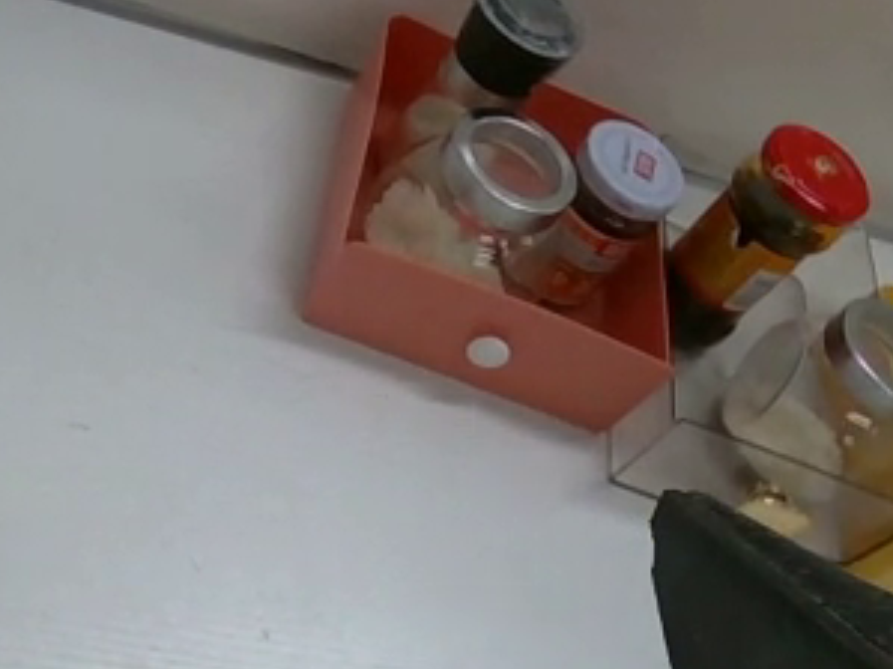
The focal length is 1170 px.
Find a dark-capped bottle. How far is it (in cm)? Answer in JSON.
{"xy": [515, 28], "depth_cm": 57.9}
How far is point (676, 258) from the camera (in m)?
0.674
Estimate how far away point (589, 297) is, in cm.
67.5
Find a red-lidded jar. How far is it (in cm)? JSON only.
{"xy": [789, 192], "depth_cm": 59.6}
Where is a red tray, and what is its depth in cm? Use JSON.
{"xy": [485, 347], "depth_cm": 58.8}
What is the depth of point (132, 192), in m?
0.595
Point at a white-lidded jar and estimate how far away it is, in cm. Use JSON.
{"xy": [619, 168], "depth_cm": 61.1}
